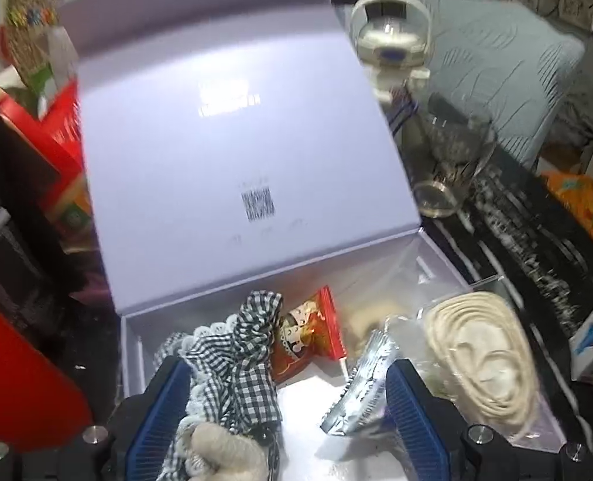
Prompt: From the camera, how far is the spot at (188, 194) (centimetres)?
Response: About 23.0 cm.

Prompt: Need the closer of the spot at (446, 190) and the spot at (295, 211) to the camera.
Response: The spot at (295, 211).

Prompt: Give me the range from the camera to the spot at (410, 21). Answer in centimetres.
Response: About 34.5 cm.

Prompt: From where this photo was taken, how far away is the spot at (501, 184) (centimetres)?
Response: About 39.0 cm.

Prompt: In this picture, how far from the camera is the spot at (381, 0) (centimetres)?
Response: About 32.9 cm.

